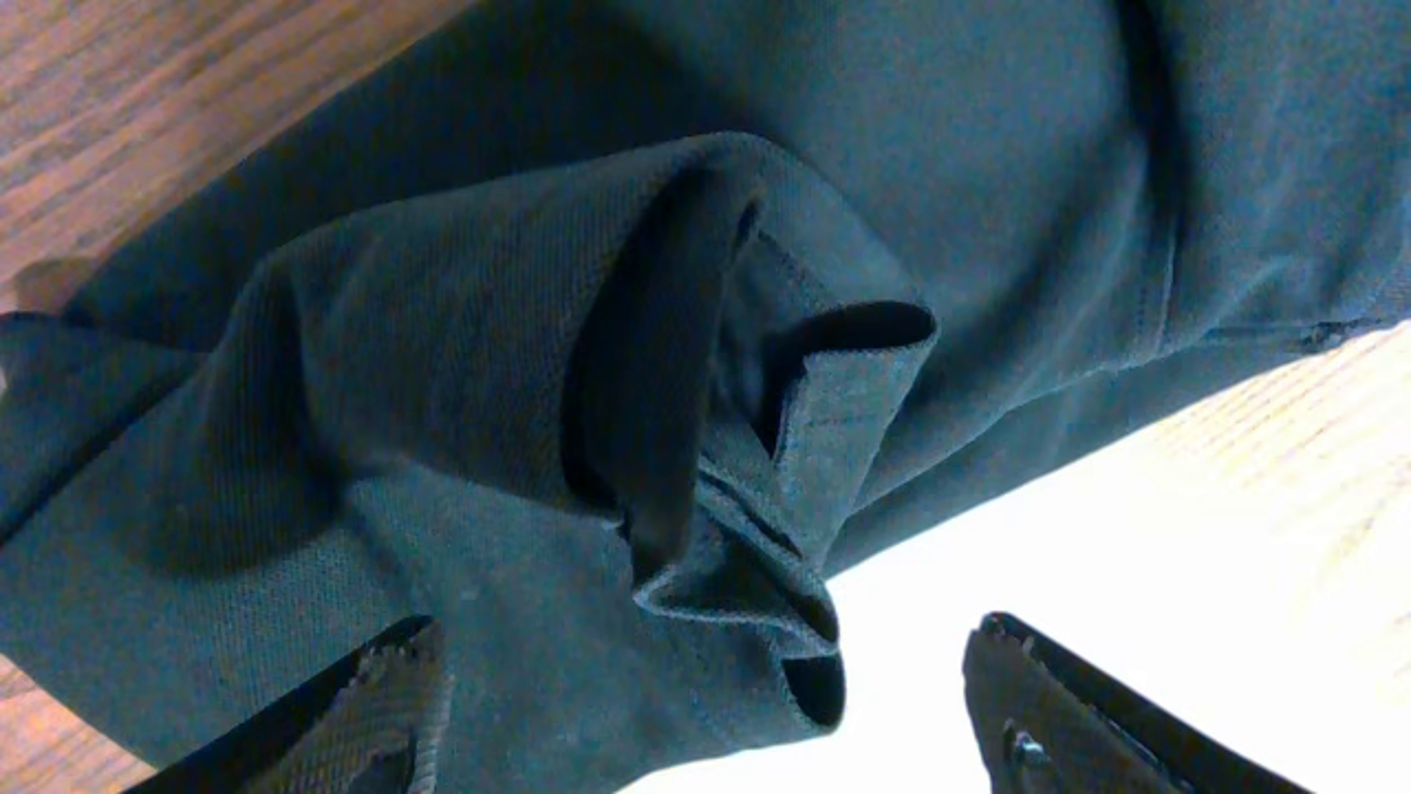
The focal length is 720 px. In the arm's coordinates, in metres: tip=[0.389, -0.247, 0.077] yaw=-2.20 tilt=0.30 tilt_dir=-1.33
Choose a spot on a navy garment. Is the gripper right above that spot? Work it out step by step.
Navy garment: at (693, 283)
Going straight down, the gripper lands at: (677, 569)
Error right in the image: about 0.000 m
Error up in the image: about 0.048 m
Image right, in the arm's axes = (cos(yaw), sin(yaw)) = (cos(-2.20), sin(-2.20)) = (-0.589, -0.808)
Image up, in the arm's axes = (-sin(yaw), cos(yaw)) = (0.808, -0.589)
Move = error right * image right + error up * image up = 0.000 * (-0.589, -0.808) + 0.048 * (0.808, -0.589) = (0.039, -0.028) m
Goal = tip + move = (0.389, -0.247) + (0.039, -0.028) = (0.428, -0.275) m
Distance to move = sqrt(0.039^2 + (-0.028)^2) = 0.048 m
Lined up (within 0.02 m)? 0.048 >= 0.02, so no
